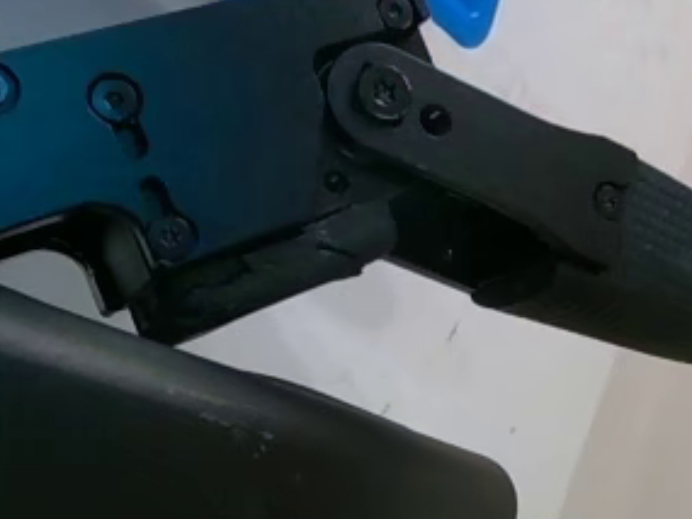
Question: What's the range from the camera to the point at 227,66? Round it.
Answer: It's roughly 8 centimeters from the lens.

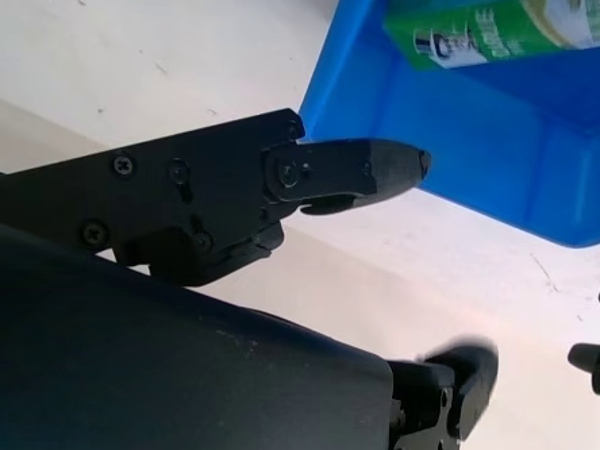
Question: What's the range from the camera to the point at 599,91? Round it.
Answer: It's roughly 25 centimeters from the lens.

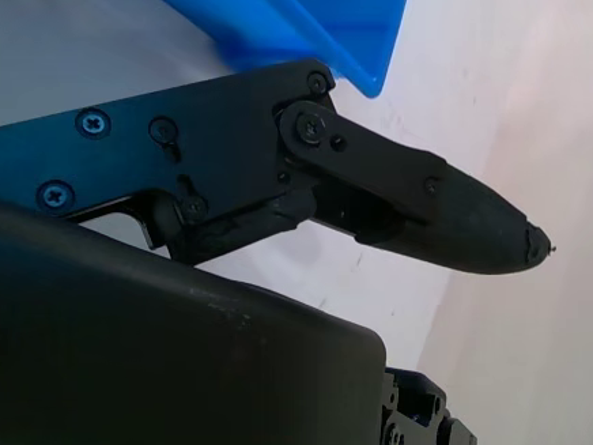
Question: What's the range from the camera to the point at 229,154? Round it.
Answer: It's roughly 8 centimeters from the lens.

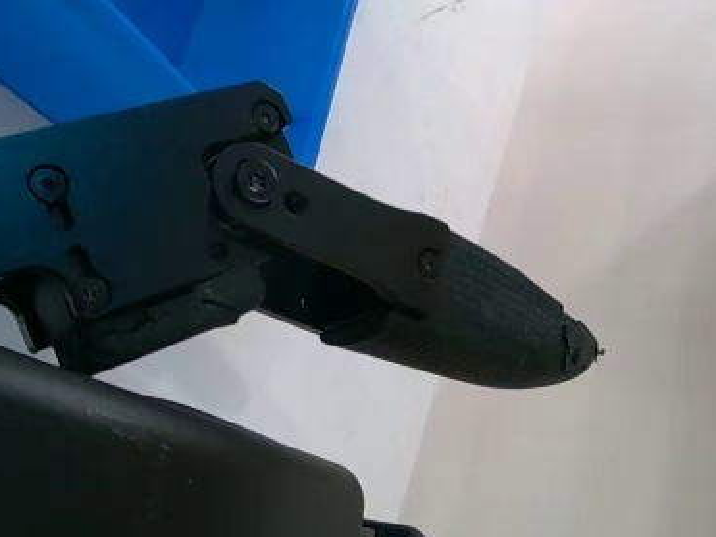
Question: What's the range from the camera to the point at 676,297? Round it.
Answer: It's roughly 76 centimeters from the lens.

